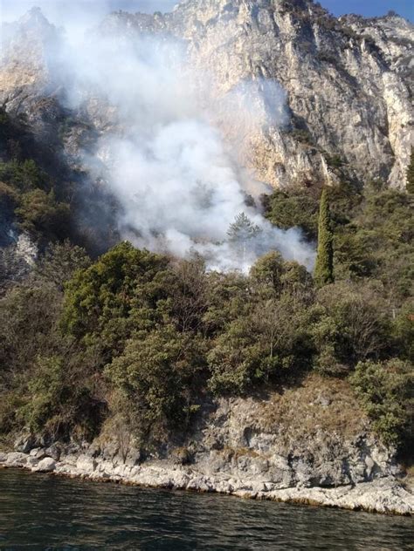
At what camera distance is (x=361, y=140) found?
7994 centimetres

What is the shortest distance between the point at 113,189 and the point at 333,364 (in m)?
49.9

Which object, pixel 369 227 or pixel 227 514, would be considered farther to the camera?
pixel 369 227

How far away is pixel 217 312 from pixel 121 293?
7081 millimetres

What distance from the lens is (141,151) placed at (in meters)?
76.3

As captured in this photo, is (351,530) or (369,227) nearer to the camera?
(351,530)

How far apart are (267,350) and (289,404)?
3668 mm

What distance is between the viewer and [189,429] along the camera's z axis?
2656 centimetres

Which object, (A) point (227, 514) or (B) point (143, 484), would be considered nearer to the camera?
(A) point (227, 514)

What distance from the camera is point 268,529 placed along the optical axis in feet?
51.3

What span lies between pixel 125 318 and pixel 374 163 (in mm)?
61047

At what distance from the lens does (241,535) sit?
14.7 m

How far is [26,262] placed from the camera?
47.6m

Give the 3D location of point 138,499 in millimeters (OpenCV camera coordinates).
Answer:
(-2797, 9176, 18766)

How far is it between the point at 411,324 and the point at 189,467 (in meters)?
17.4

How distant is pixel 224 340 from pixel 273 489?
9.63m

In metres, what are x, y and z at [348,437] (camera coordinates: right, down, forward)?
(7.51, 8.57, 24.33)

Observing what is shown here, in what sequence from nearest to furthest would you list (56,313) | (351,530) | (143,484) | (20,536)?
(20,536) → (351,530) → (143,484) → (56,313)

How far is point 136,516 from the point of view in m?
16.0

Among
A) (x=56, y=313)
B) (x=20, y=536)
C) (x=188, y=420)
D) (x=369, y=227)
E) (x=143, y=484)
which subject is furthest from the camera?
(x=369, y=227)

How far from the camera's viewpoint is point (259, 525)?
16.1 metres

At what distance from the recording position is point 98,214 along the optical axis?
63.7 metres

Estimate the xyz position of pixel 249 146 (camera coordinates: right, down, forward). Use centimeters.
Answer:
(719, -2186, 7806)
